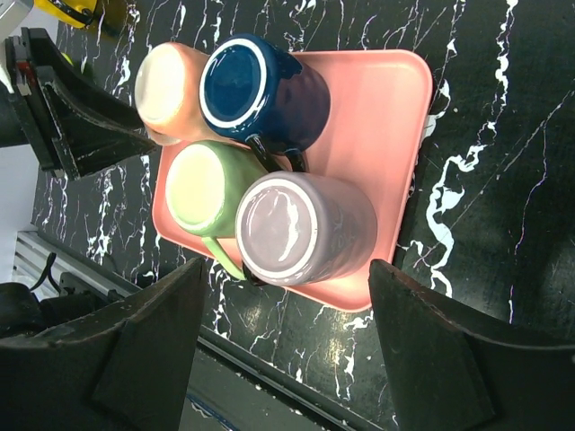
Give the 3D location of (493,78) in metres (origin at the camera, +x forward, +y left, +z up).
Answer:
(0.254, -0.148, 0.103)

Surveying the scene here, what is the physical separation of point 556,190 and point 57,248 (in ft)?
2.29

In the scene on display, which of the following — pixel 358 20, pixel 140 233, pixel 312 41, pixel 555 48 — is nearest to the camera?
pixel 555 48

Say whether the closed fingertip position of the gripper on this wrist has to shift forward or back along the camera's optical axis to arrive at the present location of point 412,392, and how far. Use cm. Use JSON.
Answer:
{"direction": "back", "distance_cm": 5.3}

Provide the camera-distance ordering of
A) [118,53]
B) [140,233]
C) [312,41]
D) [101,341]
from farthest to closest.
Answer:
[118,53] > [140,233] > [312,41] > [101,341]

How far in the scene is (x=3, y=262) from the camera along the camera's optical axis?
0.69 meters

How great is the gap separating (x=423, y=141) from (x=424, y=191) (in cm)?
4.0

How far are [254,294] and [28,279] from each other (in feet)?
1.81

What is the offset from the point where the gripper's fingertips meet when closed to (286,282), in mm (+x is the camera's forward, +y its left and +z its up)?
(94, 2, -24)

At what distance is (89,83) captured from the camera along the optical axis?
0.33 m

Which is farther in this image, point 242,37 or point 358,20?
point 358,20

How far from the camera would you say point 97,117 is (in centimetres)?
30.4

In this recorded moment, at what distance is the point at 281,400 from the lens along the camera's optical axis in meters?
0.35

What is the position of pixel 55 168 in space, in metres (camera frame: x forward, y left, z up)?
(0.308, 0.209, 0.045)

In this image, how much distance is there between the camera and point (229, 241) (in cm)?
38.3

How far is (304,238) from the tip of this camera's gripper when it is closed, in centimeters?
8.7

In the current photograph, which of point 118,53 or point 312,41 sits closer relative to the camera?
point 312,41

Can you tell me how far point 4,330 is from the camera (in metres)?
0.40

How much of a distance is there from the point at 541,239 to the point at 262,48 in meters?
0.24

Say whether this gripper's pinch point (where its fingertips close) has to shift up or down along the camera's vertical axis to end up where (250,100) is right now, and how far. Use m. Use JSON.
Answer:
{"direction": "up", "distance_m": 0.110}

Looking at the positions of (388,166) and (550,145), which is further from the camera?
(388,166)

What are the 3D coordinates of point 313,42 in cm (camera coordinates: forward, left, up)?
(33.7, -2.1, 17.0)

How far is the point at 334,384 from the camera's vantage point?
0.32m

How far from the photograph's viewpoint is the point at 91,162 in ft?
1.07

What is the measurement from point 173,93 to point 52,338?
281 mm

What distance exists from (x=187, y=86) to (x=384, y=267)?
0.829ft

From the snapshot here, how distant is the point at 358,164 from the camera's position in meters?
0.30
